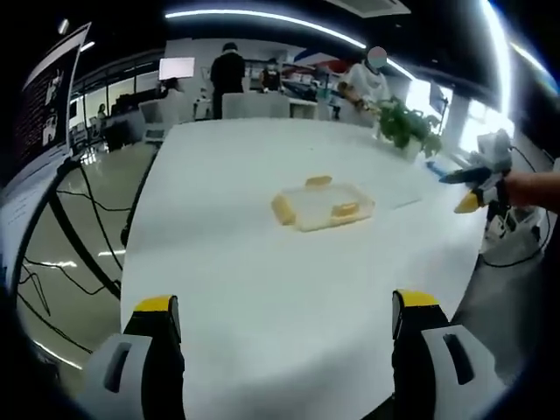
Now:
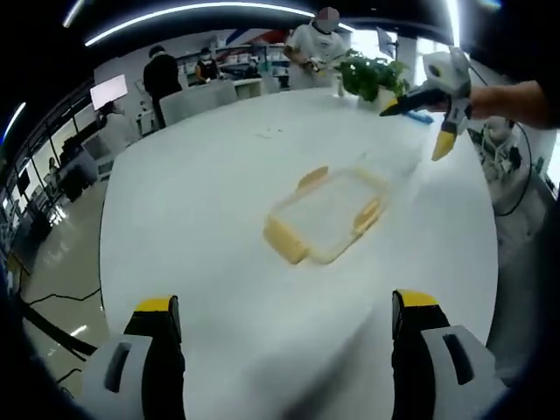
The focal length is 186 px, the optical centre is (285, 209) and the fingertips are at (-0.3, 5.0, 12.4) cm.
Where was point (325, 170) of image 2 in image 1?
[328, 179]
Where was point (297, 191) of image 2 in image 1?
[304, 186]
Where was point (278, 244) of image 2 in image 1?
[277, 210]
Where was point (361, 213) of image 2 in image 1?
[339, 207]
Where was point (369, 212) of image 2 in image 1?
[346, 210]
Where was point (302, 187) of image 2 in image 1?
[308, 185]
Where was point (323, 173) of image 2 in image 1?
[327, 181]
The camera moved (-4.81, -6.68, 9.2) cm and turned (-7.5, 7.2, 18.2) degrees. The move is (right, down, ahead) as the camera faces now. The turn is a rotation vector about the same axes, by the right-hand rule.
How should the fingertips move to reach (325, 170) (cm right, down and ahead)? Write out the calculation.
Same point in image 1: (328, 179)
Lens distortion: small
Without the rotation = (328, 179) rotated by (7.5, -7.2, -18.2) degrees = (290, 146)
Shift in x = 290 - 325 = -35 px
Pixels from centre = 290 - 285 = 5 px
Depth = (focal length * move right - pixels from centre * move ahead) / shift = (186 * (-4.81) - 5 * 9.2) / (-35) = (-894.66 - 46) / (-35) = -940.66 / (-35) = 26.9 cm
Right of the camera: about 5.8 cm
Down from the camera: about -5.9 cm
From the fingertips = (right, down, depth) - fingertips = (5.8, -5.9, 26.9) - (-0.3, 5.0, 12.4) = (6.1, -10.9, 14.5) cm
Would closing now pinch that exact spot? no
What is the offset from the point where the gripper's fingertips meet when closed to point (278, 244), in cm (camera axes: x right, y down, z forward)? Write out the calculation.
Same point in image 1: (277, 210)
Lens distortion: small
Without the rotation = (277, 210) rotated by (7.5, -7.2, -18.2) degrees = (250, 192)
Shift in y = 192 - 244 = -52 px
Pixels from centre = 192 - 209 = -17 px
Depth = (focal length * move down - pixels from centre * move ahead) / shift = (186 * (-6.68) - (-17) * 9.2) / (-52) = (-1242.48 - (-156.4)) / (-52) = -1086.08 / (-52) = 20.9 cm
Right of the camera = (x - centre x) * depth / focal length = (278 - 285) * 20.9 / 186 = -0.8 cm
Down from the camera = (y - centre y) * depth / focal length = (244 - 209) * 20.9 / 186 = 3.9 cm
From the fingertips = (right, down, depth) - fingertips = (-0.8, 3.9, 20.9) - (-0.3, 5.0, 12.4) = (-0.5, -1.1, 8.5) cm
Would closing now pinch that exact spot? no
